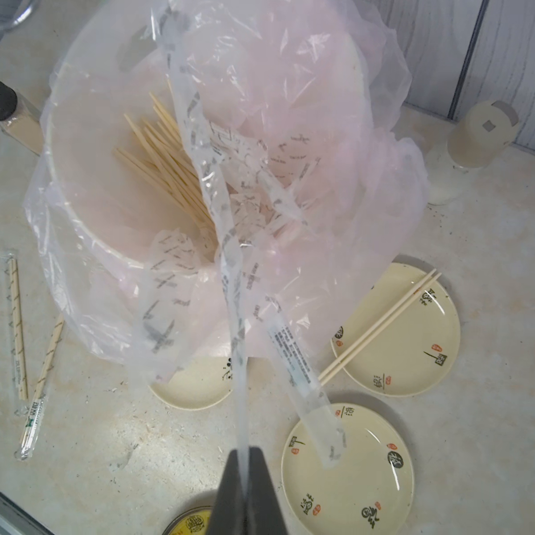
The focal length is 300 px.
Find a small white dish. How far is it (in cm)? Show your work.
Location: (358, 496)
Edges: (281, 470), (412, 467)
Span in the image = sqrt((412 - 281)^2 + (470 - 467)^2) = 131 px
Actual span ≈ 15.2 cm
Distance from the camera = focal length * actual span / span in the image = 300 * 15.2 / 131 = 34.8 cm
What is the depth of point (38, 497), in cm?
41.0
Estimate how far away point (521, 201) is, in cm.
37.9
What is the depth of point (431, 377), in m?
0.36
